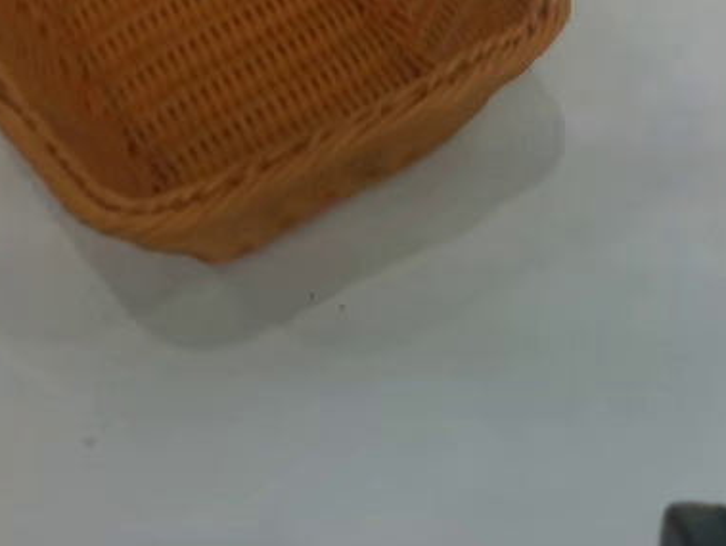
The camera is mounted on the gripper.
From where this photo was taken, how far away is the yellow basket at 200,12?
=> It's roughly 0.501 meters from the lens.
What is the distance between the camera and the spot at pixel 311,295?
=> Maybe 0.461 meters.
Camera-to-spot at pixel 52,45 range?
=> I'd estimate 0.487 meters.
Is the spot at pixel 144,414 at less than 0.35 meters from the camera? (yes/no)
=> No
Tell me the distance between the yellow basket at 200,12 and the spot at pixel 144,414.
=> Around 0.176 meters.
